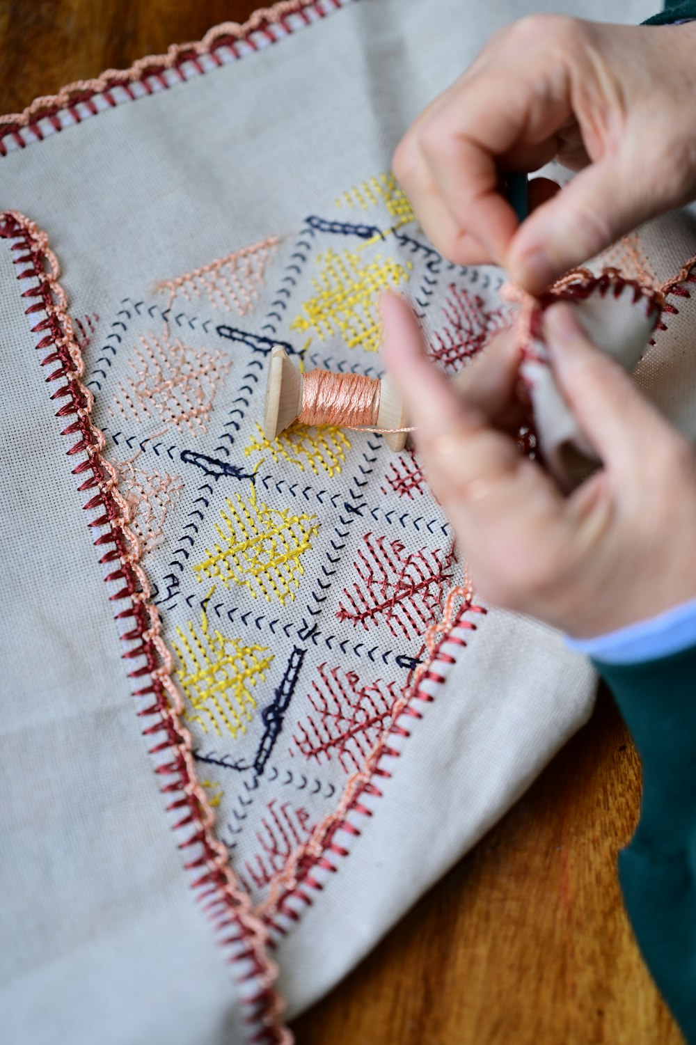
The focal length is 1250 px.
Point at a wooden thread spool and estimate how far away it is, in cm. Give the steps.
Location: (295, 399)
Endpoints: (266, 389), (406, 421)
Apparent span = sqrt((406 - 266)^2 + (421 - 389)^2) = 144 px
Actual span: about 4.5 cm
Distance = focal length * actual span / apparent span = 1250 * 4.5 / 144 = 39.1 cm
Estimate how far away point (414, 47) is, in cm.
45.3
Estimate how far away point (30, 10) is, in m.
0.460
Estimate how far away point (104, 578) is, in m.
0.379
